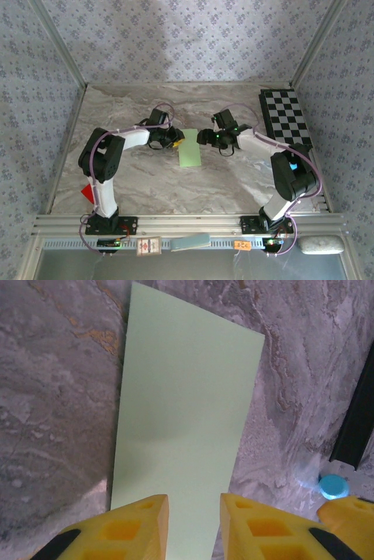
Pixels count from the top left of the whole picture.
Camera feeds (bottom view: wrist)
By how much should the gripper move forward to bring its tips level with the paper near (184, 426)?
0.037 metres
